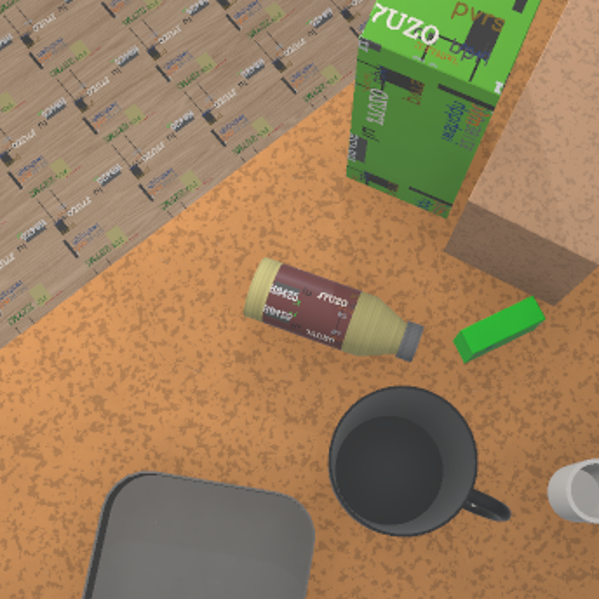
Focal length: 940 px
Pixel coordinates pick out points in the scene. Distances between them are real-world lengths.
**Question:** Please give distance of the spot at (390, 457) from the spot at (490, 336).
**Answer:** 12 cm.

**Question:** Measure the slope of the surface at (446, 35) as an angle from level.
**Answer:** 0 deg.

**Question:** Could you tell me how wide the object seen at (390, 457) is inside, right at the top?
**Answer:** 9 cm.

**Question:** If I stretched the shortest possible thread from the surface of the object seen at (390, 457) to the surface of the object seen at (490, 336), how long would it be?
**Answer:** 6 cm.

